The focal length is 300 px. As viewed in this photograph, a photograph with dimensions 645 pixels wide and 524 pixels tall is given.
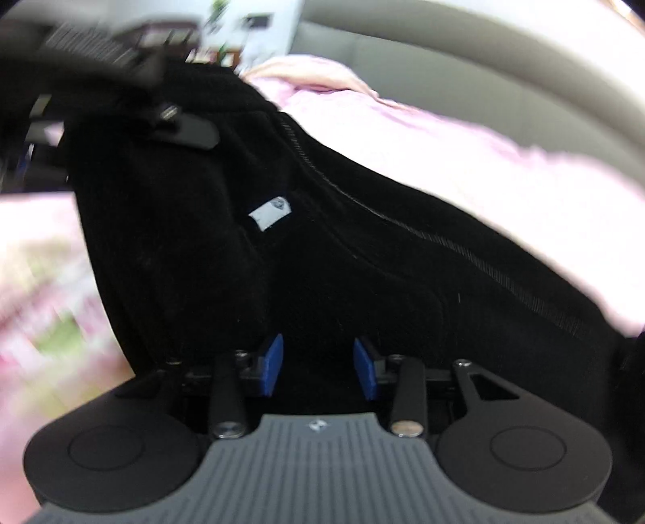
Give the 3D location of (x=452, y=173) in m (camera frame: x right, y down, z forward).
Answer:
(0.185, -0.135, 0.369)

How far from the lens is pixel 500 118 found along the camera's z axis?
75.6 centimetres

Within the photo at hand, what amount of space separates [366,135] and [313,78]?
0.42 meters

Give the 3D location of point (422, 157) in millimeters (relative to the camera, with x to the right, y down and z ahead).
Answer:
(148, -163, 388)

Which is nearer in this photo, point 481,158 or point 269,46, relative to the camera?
point 481,158

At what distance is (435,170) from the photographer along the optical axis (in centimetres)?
36.2

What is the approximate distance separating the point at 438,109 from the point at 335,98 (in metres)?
0.44

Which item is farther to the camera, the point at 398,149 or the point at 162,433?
the point at 398,149

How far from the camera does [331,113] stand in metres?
0.51

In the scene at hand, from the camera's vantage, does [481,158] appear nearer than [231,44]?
Yes

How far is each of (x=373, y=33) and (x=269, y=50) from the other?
56.4cm

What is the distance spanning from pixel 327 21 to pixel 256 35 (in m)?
0.46

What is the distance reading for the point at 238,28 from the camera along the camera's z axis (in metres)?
1.14

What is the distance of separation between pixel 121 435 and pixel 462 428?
74 mm

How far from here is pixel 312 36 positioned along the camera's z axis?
93.4cm

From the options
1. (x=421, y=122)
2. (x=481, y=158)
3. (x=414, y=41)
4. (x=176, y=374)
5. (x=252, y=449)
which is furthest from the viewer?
(x=414, y=41)

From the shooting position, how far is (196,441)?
5.1 cm

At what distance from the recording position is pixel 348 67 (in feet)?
3.00

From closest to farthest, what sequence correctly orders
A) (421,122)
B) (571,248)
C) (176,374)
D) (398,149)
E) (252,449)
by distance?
(252,449)
(176,374)
(571,248)
(398,149)
(421,122)

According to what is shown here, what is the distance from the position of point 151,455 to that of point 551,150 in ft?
3.69

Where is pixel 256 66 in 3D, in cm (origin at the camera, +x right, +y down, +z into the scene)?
(-18.2, -60.6, 72.3)

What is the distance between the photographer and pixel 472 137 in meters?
0.56

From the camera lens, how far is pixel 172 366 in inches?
3.25
